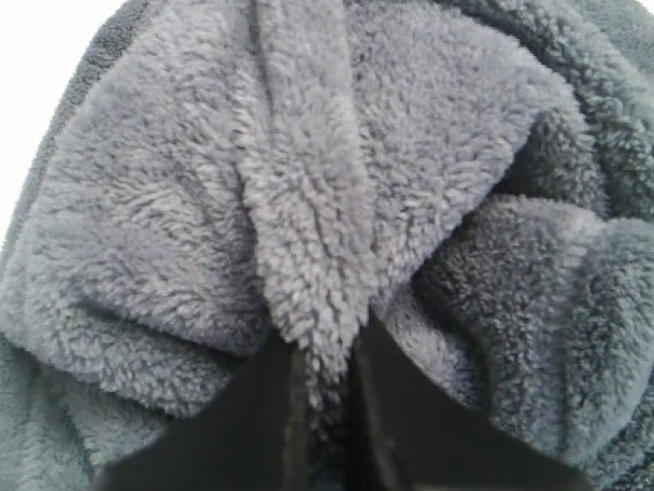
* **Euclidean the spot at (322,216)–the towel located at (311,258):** 0.3 inches
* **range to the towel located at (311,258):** 4.0 inches
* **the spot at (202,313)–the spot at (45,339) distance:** 1.3 inches
